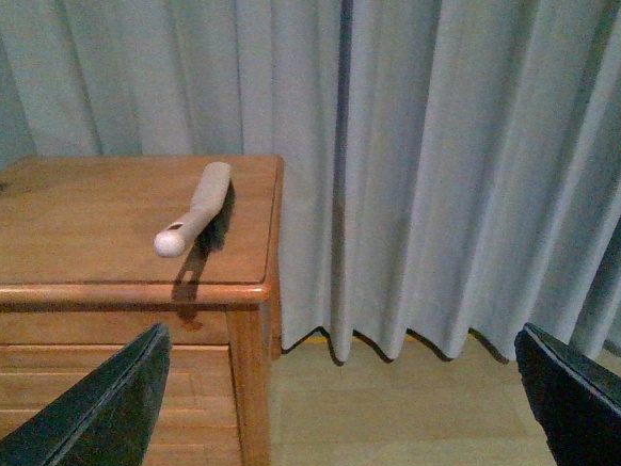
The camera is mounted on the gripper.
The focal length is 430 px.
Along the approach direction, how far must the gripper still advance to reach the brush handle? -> 9.3 in
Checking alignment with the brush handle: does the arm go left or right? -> Left
